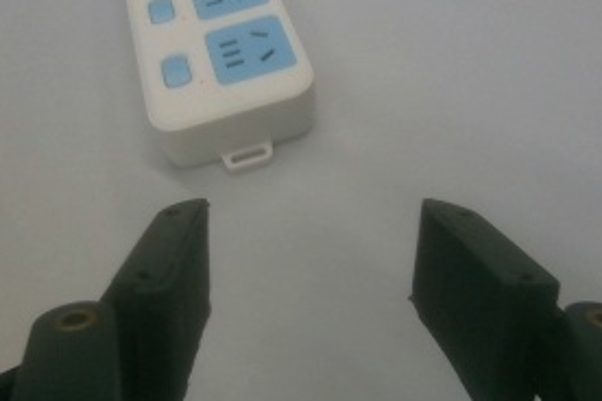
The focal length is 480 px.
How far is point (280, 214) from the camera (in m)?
0.198
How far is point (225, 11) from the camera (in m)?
0.218
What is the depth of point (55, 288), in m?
0.192
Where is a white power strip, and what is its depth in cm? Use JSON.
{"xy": [223, 59], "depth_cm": 20.3}
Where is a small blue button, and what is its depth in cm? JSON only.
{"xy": [175, 66], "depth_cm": 20.5}
